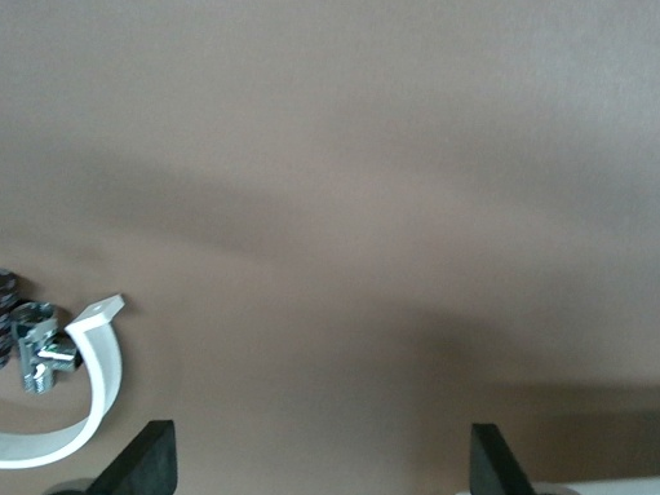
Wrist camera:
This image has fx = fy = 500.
closer to camera: the point at 481,460 or the point at 308,340?
=> The point at 481,460, it seems.
Could you figure out which of the point at 3,438 and the point at 261,66 is farther away?
=> The point at 3,438 is farther.
What is the direct line distance between the point at 481,460 and the point at 457,458?
=> About 24.7 cm apart.
